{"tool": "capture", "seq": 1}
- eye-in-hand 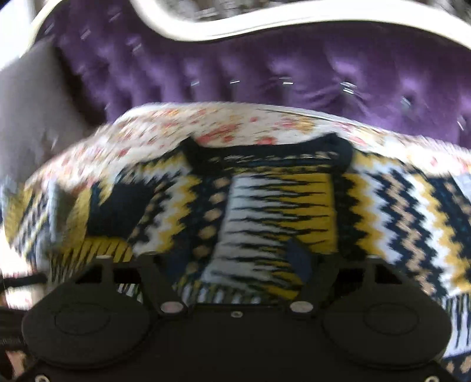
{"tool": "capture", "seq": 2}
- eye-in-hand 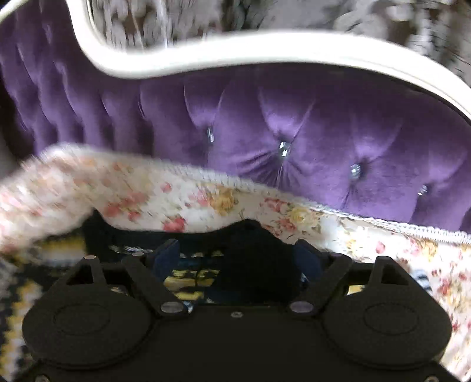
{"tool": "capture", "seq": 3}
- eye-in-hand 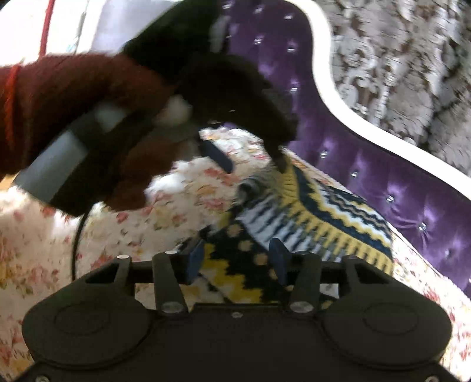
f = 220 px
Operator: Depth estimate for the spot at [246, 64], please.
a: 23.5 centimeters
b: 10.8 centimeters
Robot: b
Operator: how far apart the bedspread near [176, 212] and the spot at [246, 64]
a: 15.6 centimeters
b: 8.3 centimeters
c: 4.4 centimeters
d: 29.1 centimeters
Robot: a
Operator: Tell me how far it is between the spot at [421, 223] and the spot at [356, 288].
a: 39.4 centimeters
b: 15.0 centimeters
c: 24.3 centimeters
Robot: a
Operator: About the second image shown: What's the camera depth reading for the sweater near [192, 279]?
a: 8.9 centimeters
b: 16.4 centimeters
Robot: b
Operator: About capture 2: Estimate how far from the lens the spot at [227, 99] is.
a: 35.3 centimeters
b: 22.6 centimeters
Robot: b
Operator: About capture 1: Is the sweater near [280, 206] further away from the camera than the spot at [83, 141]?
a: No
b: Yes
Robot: a
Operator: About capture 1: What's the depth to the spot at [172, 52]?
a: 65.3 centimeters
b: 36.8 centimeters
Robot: b
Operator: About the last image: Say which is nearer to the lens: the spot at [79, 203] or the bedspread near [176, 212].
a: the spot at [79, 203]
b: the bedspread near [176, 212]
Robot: a
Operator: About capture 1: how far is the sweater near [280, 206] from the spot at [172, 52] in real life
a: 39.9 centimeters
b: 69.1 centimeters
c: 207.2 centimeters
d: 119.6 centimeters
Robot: a
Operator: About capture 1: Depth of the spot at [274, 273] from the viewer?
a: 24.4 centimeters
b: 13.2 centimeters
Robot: b
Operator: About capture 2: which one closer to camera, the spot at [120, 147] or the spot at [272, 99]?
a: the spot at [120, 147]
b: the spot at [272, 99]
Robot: b
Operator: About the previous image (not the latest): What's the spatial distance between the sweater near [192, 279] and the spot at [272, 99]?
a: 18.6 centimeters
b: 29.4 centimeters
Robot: a
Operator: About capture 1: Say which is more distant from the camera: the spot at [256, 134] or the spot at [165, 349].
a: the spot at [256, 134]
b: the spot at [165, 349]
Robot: a
